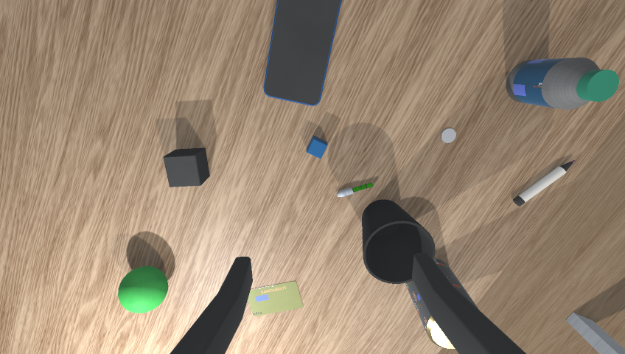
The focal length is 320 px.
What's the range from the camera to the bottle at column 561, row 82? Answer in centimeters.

33.2 centimeters

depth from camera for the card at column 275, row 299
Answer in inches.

20.7 inches

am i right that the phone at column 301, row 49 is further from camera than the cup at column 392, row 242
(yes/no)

no

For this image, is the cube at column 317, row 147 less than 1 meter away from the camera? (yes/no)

yes

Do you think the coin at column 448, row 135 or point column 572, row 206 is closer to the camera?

the coin at column 448, row 135

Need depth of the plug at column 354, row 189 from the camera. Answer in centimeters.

45.7 centimeters

